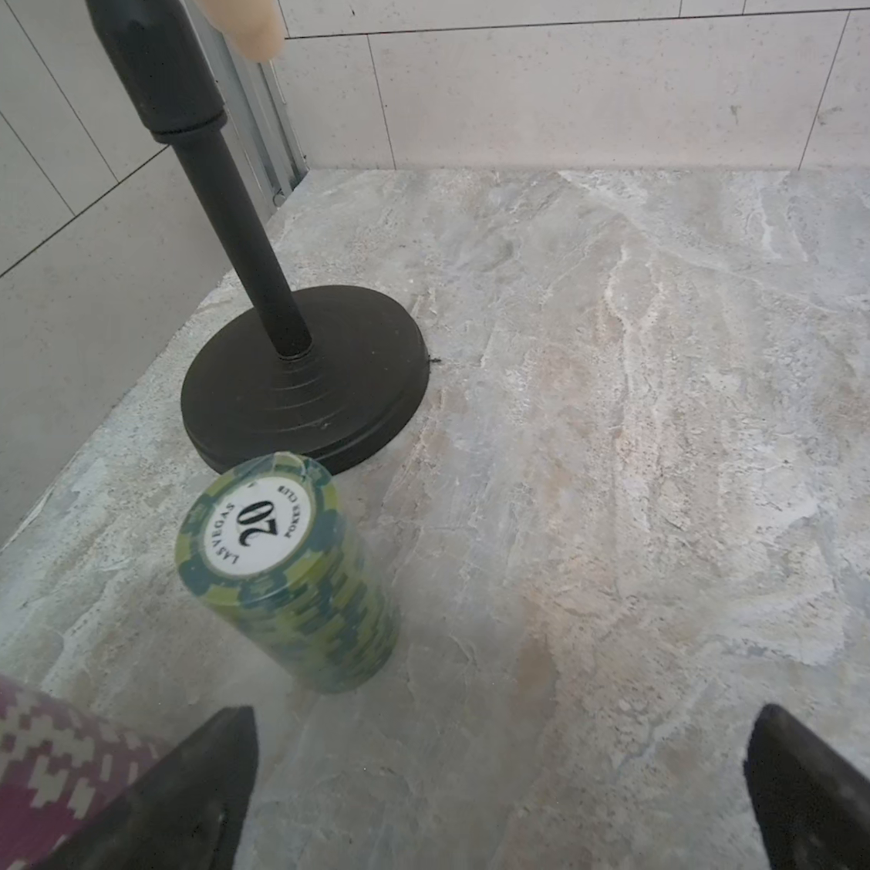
Suppose you drive the end effector forward by 10 cm. Would you still come up short of the stand seen at 303,376? True or false?
true
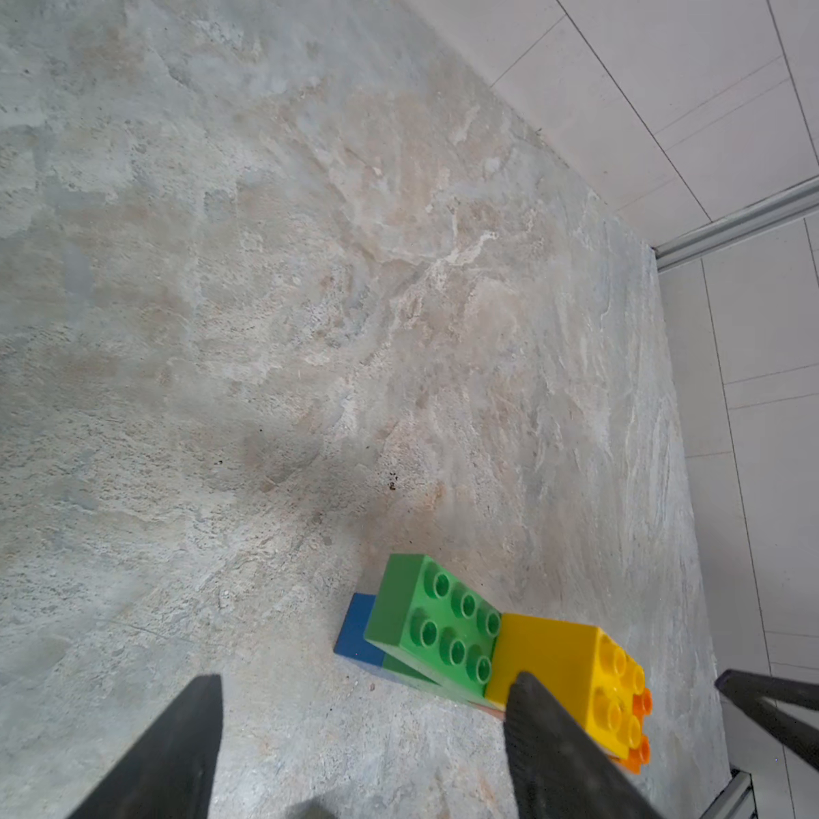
Suppose you drive the end effector forward by 8 cm. Would you still come up short of the yellow brick seen at 557,665? True or false?
false
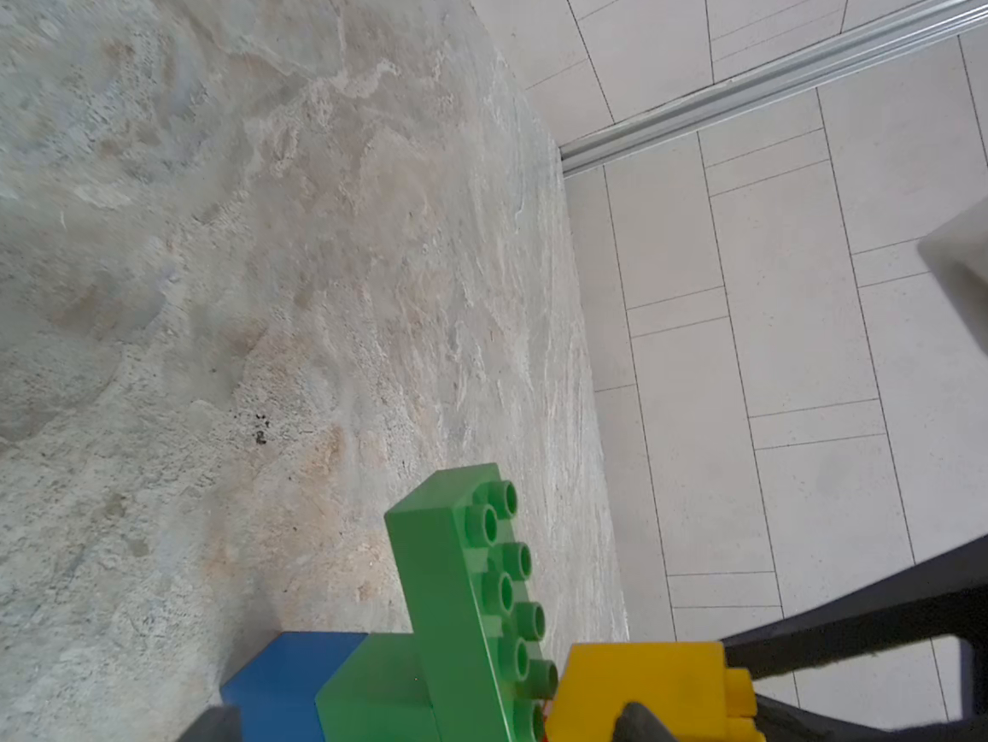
Suppose you drive the end effector forward by 4.3 cm. Would you still come up short of the small green brick seen at 384,739? True or false?
false
